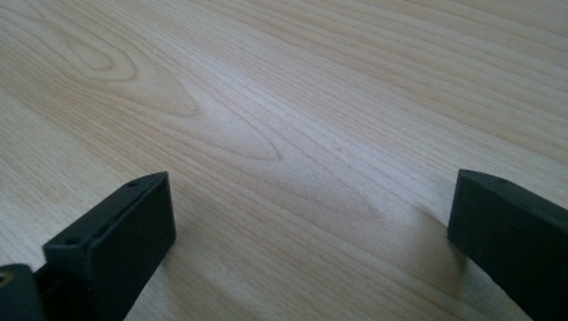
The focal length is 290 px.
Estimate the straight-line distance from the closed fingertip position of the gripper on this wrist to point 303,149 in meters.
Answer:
0.011

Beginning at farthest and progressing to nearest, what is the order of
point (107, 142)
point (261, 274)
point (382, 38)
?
1. point (382, 38)
2. point (107, 142)
3. point (261, 274)

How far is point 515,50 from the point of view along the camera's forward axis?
0.138 metres

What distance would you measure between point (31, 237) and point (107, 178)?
1.15 inches

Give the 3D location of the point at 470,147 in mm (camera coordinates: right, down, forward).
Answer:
(73, -5, 113)

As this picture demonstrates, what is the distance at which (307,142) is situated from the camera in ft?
0.374

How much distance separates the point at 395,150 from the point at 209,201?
7.2 centimetres

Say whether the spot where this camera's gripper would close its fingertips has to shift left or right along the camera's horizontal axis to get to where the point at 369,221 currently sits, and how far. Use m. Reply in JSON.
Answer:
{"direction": "right", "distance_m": 0.020}

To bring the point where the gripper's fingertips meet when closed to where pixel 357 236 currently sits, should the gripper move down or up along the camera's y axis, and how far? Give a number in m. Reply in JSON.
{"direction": "down", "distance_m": 0.019}

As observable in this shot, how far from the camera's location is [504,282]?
0.222ft

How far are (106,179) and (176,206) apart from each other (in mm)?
29

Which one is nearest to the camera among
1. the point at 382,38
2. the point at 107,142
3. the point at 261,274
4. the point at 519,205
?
the point at 519,205

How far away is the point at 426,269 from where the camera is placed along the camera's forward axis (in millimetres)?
93

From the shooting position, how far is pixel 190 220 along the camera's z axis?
10.0 cm

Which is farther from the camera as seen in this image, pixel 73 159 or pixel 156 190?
pixel 73 159

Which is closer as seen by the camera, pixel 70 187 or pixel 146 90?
pixel 70 187

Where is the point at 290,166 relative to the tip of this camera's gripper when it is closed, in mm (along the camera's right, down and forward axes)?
(-6, -4, -3)

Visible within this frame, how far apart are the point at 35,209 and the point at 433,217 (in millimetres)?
139

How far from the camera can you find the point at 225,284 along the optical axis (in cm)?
9.0

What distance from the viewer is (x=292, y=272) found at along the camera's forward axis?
0.092m

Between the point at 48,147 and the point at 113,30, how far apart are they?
2.69 inches

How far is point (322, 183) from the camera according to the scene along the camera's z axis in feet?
0.347

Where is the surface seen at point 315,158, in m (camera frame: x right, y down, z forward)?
(0.012, -0.001, 0.111)

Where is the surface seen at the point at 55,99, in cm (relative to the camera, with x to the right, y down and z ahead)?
(-9.8, -2.6, 12.4)

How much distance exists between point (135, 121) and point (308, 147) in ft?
0.234

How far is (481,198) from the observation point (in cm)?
7.2

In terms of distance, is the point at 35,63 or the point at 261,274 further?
the point at 35,63
